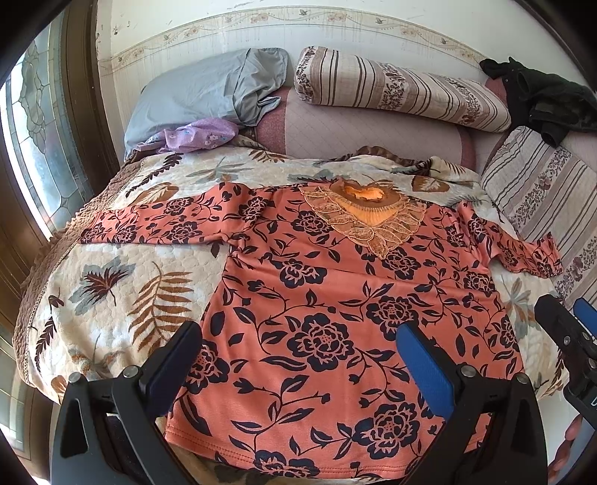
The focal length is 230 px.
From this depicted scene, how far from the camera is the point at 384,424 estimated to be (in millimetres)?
181

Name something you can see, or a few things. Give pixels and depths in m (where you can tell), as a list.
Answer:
- grey pillow (209, 93): 0.572 m
- purple cloth (198, 134): 0.545 m
- striped bolster (399, 90): 0.450 m
- lace collar panel (364, 224)
- bed (112, 299): 0.270 m
- blouse (336, 317): 0.273 m

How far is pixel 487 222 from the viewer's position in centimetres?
41.2

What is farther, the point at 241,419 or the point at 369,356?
the point at 369,356

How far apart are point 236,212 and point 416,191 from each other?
1.483 feet

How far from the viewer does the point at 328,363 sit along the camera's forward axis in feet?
0.764

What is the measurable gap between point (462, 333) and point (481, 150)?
0.764m

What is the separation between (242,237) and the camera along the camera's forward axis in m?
0.355

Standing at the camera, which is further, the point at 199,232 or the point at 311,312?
the point at 199,232

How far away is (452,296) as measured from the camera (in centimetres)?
28.6

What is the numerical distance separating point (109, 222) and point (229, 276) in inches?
15.15

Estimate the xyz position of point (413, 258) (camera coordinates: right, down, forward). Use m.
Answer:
(0.200, 0.004, 0.361)

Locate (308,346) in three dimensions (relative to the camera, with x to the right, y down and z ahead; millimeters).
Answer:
(11, 104, 248)

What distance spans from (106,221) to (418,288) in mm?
666

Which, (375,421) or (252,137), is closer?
(375,421)

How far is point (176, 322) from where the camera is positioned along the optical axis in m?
0.262

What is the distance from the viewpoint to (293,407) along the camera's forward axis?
0.198m

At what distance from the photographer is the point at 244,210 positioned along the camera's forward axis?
1.384ft
